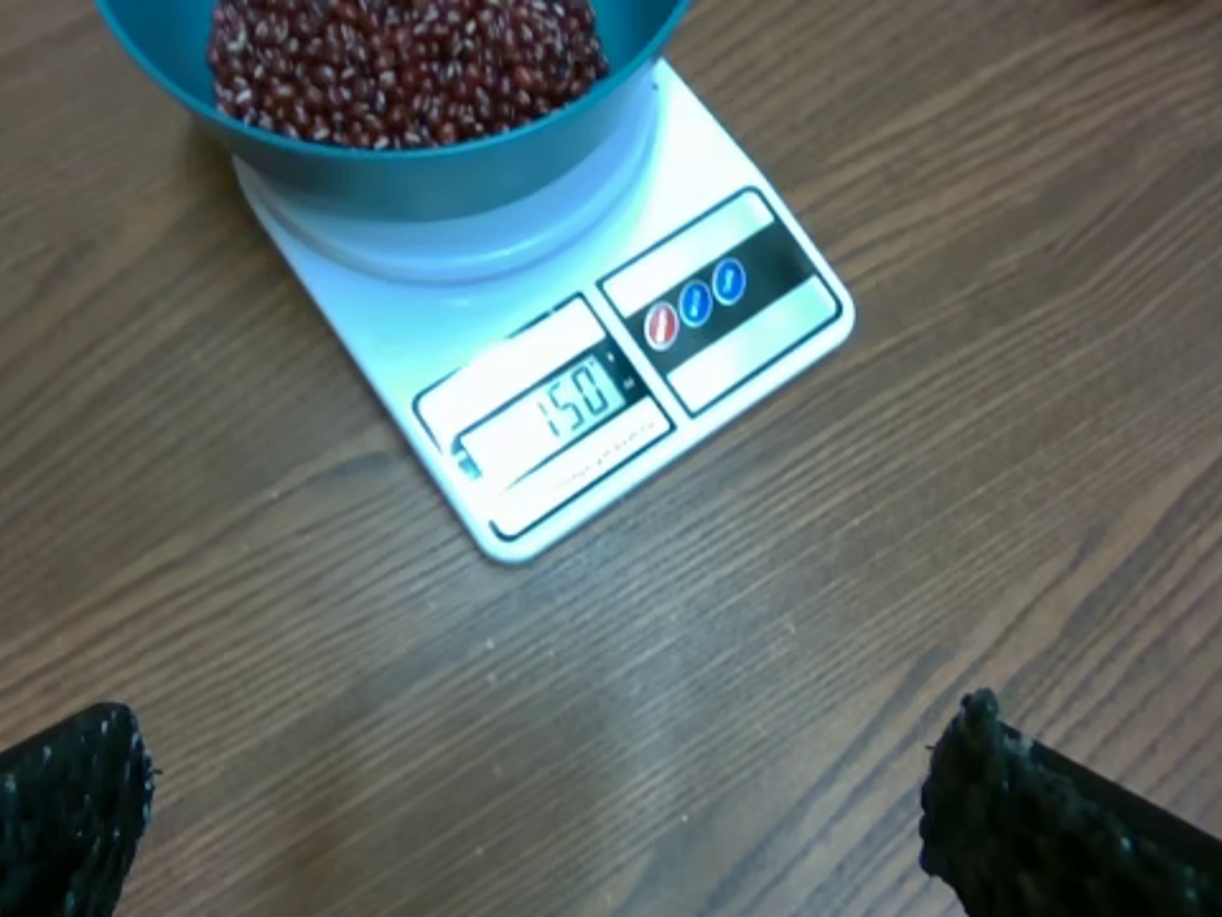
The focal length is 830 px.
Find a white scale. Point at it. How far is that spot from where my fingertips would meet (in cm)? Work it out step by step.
Where the fingertips would meet: at (545, 753), depth ≈ 9.5 cm
White scale: at (568, 327), depth ≈ 27.1 cm
Forward = object depth - fingertip depth = 27.1 - 9.5 = 17.6 cm
Right of the fingertips ≈ 0.6 cm
Down from the fingertips ≈ -7.7 cm
Straight-line distance = √(forward² + right² + down²) = √(17.6² + 0.6² + (-7.7)²) = 19.2 cm
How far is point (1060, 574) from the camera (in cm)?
27.6
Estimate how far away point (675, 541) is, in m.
0.276
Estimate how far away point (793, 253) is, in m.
0.283
